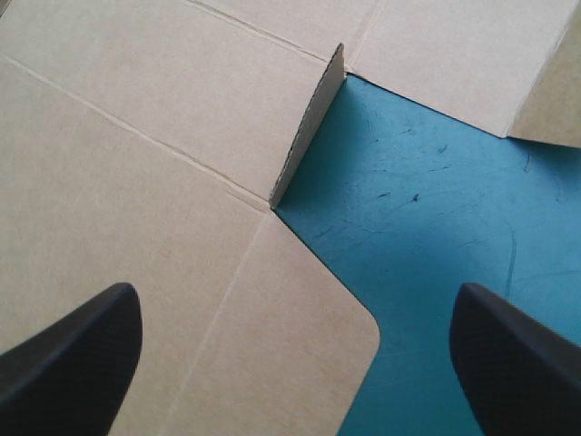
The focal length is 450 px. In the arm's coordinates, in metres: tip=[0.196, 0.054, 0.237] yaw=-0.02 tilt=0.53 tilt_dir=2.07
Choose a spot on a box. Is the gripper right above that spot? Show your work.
Box: at (136, 136)
Going straight down, the gripper lands at: (362, 273)
Error right in the image ~ -0.160 m
Error up in the image ~ 0.090 m
Image right, in the arm's axes = (cos(yaw), sin(yaw)) = (cos(-0.02), sin(-0.02)) = (1.000, -0.020)
Image up, in the arm's axes = (-sin(yaw), cos(yaw)) = (0.020, 1.000)
Move = error right * image right + error up * image up = -0.160 * (1.000, -0.020) + 0.090 * (0.020, 1.000) = (-0.158, 0.093) m
New position = tip + move = (0.196, 0.054) + (-0.158, 0.093) = (0.038, 0.147) m
Length of the move = sqrt((-0.158)**2 + 0.093**2) = 0.183 m
Lined up (within 0.02 m)? 0.183 >= 0.02, so no
